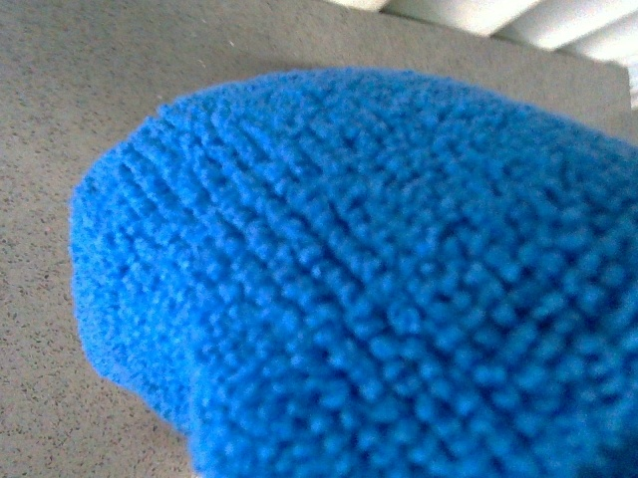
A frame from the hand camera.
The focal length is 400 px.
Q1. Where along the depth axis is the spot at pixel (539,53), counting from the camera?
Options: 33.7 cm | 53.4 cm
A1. 53.4 cm

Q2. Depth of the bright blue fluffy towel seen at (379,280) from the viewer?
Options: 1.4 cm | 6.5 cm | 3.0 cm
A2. 6.5 cm

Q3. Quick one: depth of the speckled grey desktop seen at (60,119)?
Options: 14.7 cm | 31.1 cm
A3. 31.1 cm

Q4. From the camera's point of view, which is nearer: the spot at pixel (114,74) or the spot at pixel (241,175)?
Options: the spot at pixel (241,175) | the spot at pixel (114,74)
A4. the spot at pixel (241,175)

